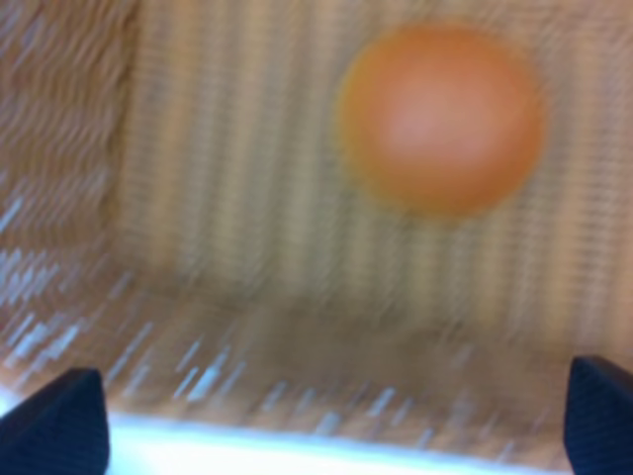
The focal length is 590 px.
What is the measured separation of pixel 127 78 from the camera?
0.216 meters

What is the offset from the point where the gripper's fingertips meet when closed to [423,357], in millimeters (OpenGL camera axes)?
(32, -9, -83)

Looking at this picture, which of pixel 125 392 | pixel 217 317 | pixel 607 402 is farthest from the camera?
pixel 217 317

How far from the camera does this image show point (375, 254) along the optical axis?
0.728ft

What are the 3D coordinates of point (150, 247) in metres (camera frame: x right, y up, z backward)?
(-0.060, -0.002, -0.219)

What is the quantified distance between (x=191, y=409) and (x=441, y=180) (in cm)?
9.6

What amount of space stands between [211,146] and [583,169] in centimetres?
13.9

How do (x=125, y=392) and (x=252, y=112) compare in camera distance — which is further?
(x=252, y=112)

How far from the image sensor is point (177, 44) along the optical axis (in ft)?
0.716

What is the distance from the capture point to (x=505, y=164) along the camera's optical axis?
18.0cm

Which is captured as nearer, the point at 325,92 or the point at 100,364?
the point at 100,364

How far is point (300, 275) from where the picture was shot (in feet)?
0.725

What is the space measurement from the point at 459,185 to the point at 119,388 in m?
0.113

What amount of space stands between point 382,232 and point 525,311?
6.1 centimetres

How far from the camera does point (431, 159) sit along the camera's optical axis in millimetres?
173

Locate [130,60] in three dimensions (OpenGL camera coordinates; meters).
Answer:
(-0.067, 0.065, -0.216)

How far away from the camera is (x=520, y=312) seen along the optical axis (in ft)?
0.734

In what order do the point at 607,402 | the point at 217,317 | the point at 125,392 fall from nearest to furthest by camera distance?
the point at 607,402, the point at 125,392, the point at 217,317

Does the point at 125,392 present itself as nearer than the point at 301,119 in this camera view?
Yes

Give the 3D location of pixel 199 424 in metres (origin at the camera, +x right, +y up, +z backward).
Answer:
(-0.031, -0.049, -0.162)

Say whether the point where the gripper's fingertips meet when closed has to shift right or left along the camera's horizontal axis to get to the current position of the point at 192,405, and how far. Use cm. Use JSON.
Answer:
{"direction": "left", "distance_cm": 3.8}

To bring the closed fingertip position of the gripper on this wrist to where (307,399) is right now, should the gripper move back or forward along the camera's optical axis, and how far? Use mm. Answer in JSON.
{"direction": "forward", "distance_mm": 52}

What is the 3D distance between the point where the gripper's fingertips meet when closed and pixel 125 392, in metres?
0.072

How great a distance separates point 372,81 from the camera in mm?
176

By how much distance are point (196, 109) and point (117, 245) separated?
2.26 inches

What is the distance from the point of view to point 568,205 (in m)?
0.225
